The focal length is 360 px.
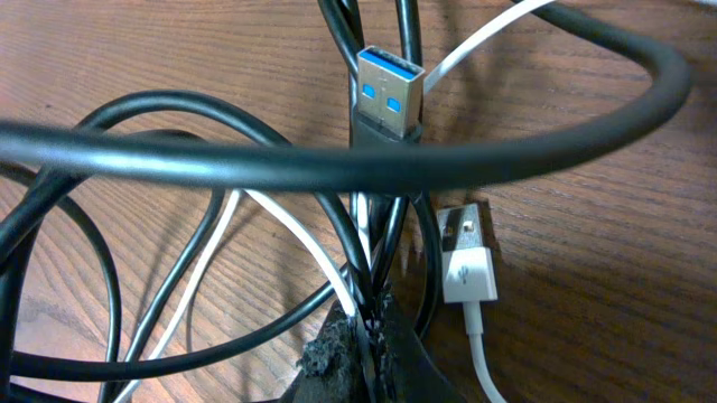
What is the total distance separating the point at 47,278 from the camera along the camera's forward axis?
0.211m

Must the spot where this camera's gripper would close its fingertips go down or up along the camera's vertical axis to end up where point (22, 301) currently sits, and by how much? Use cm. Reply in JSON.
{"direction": "down", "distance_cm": 2.7}

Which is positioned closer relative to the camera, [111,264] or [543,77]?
[543,77]

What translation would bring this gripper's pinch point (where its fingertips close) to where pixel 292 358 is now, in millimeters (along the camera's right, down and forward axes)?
(-21, 19, 27)

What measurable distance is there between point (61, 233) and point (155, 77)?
0.109 metres

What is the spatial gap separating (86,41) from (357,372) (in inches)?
12.01

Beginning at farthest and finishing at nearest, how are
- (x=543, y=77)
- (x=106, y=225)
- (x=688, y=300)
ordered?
1. (x=106, y=225)
2. (x=543, y=77)
3. (x=688, y=300)

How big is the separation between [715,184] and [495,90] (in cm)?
5.6

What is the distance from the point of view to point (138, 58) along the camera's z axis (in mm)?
215

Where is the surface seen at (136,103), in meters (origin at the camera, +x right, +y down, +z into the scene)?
(-0.047, -0.021, 0.078)

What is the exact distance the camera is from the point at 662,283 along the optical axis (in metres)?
0.081

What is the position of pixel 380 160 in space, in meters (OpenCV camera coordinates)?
(0.003, -0.004, 0.039)

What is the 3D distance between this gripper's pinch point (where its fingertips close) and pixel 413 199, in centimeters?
3.8

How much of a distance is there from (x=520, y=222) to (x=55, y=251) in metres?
0.251

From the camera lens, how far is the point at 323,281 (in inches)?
4.82

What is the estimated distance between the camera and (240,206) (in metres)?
0.149

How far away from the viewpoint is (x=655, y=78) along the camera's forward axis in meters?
0.084

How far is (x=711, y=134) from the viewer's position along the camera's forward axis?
0.269ft

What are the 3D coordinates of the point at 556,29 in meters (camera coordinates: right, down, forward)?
(0.058, -0.049, 0.104)

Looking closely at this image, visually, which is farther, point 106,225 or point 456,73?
point 106,225

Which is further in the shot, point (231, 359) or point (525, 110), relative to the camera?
point (231, 359)

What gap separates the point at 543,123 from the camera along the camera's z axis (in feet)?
0.328

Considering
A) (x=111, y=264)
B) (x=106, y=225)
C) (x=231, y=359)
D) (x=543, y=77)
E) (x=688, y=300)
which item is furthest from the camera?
(x=106, y=225)

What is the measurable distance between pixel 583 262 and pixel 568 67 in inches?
2.10

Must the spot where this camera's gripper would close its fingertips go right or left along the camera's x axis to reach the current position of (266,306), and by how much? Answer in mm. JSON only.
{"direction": "left", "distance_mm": 32}

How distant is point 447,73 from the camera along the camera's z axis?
0.117m

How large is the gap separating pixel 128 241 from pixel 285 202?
0.325 feet
